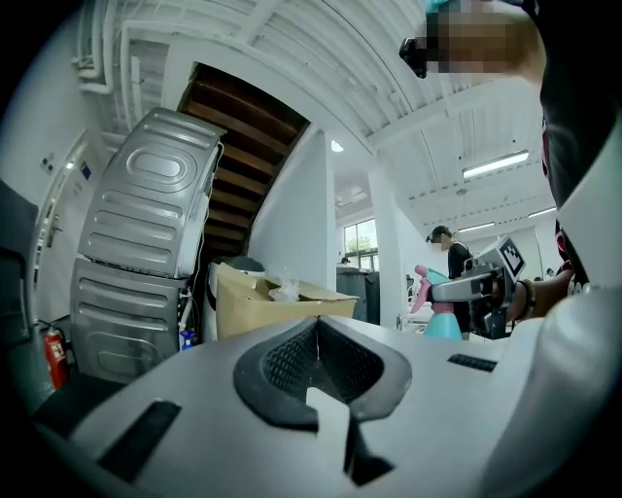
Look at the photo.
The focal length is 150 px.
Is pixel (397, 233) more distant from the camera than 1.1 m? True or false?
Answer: true
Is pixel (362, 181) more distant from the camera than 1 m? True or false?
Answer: true
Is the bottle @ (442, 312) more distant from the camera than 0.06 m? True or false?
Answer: true
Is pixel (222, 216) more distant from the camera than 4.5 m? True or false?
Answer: false
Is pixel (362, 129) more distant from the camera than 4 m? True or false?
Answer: false
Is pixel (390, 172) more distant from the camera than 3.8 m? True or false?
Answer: false
